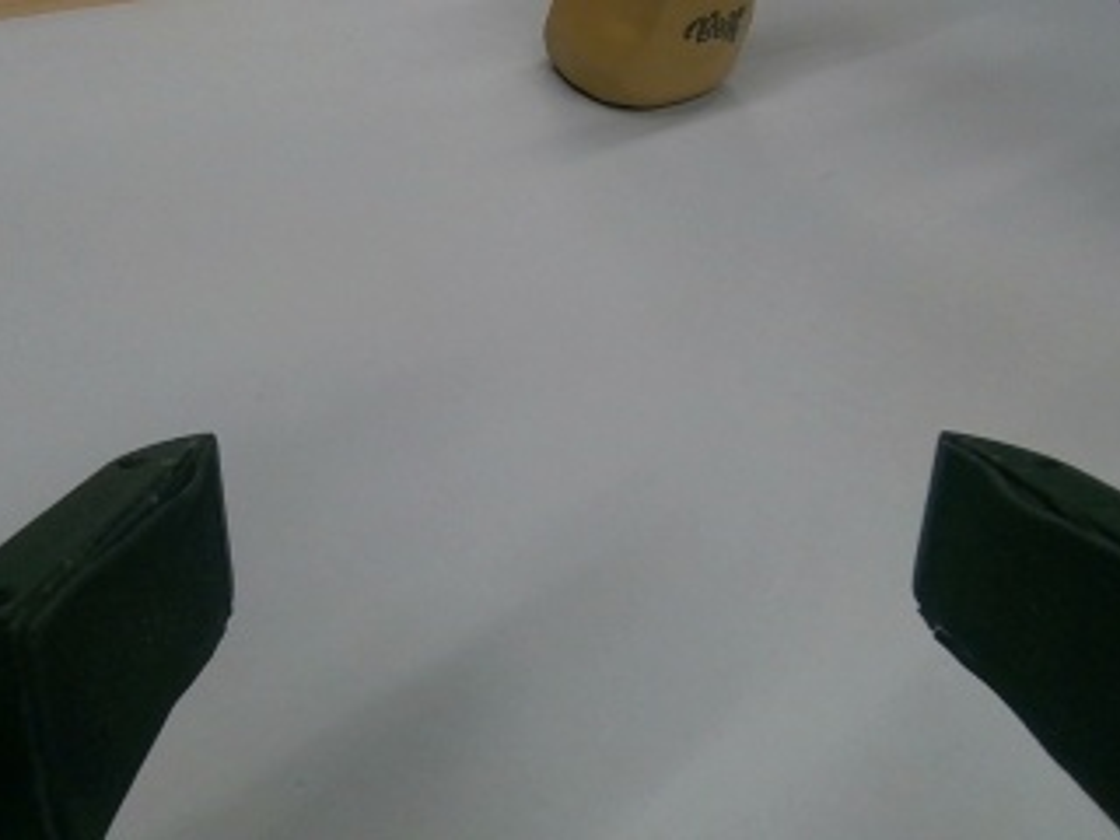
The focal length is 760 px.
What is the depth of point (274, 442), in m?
0.18
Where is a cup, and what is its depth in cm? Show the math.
Pixel: (645, 43)
Opposite edges: (547, 54), (736, 54)
Size in the image = 736 - 547 = 189 px
Actual size ≈ 7.8 cm
Distance = focal length · actual size / size in the image = 760 · 7.8 / 189 = 31.4 cm
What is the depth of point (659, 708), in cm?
14.8
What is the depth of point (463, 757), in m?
0.14
